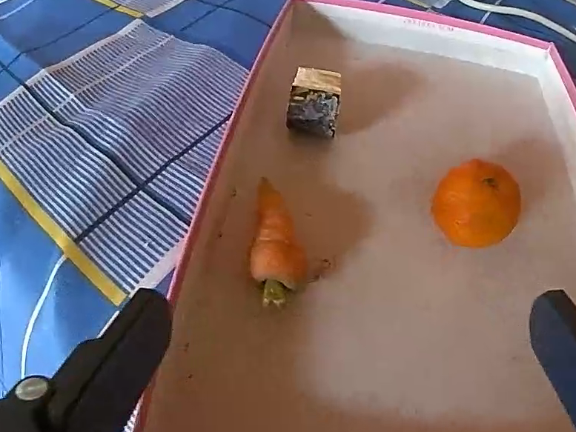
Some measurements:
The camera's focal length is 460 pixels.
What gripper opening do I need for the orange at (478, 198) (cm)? Approx. 3.8 cm.
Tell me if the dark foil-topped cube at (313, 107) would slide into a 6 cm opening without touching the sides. Yes.
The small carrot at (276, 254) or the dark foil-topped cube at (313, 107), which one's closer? The small carrot.
